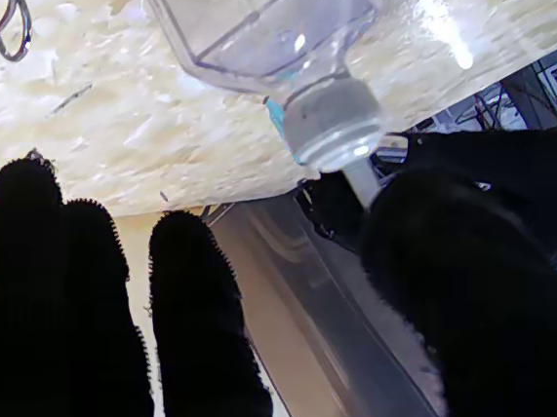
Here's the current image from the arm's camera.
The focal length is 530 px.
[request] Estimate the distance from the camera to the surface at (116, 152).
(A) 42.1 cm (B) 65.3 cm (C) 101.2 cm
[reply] (A) 42.1 cm
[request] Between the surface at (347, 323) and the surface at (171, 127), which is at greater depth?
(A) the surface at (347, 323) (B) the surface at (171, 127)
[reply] (A) the surface at (347, 323)
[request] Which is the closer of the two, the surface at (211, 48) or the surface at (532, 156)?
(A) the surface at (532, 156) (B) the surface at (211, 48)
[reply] (B) the surface at (211, 48)
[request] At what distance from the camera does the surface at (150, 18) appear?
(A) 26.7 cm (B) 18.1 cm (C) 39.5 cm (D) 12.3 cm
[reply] (A) 26.7 cm
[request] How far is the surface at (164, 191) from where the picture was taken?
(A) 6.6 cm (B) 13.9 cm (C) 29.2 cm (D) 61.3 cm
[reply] (D) 61.3 cm
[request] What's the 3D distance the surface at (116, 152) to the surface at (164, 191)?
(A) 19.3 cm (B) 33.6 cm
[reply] (A) 19.3 cm
